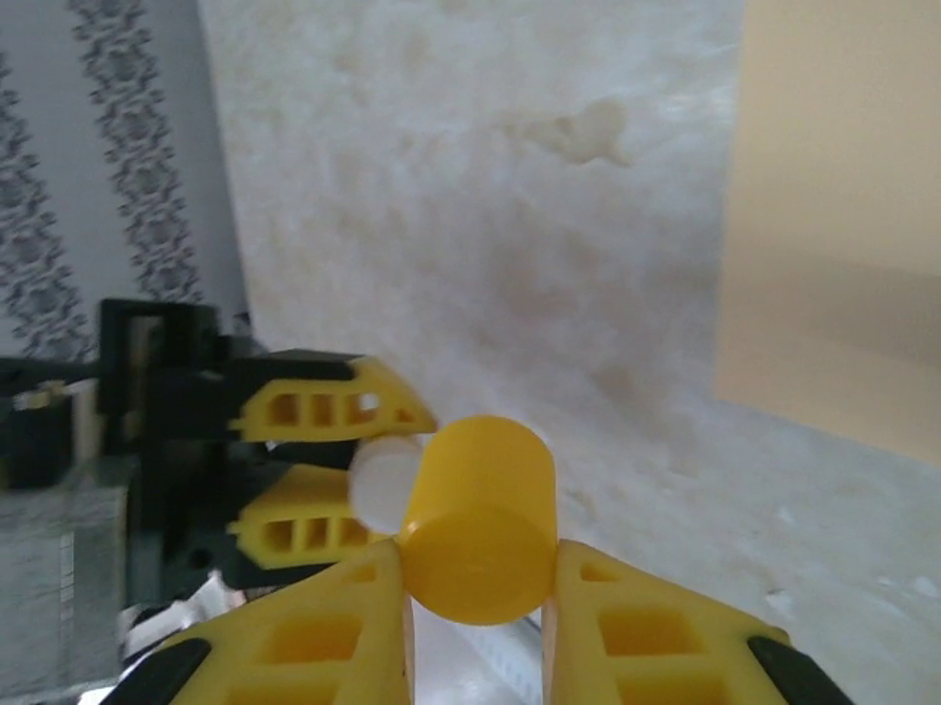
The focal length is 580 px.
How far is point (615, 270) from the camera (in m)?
0.261
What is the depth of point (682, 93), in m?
0.214
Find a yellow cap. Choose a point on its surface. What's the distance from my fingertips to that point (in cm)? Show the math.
Where the fingertips would meet: pixel (474, 577), depth: about 9.3 cm
Yellow cap: pixel (478, 539), depth: about 8.3 cm
Ahead = object depth - fingertip depth = 8.3 - 9.3 = -1.0 cm
Right of the fingertips: about 0.0 cm
Down from the fingertips: about -0.9 cm
Total distance = sqrt(ahead^2 + right^2 + down^2) = sqrt((-1.0)^2 + 0.0^2 + (-0.9)^2) = 1.3 cm
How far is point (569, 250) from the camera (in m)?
0.279
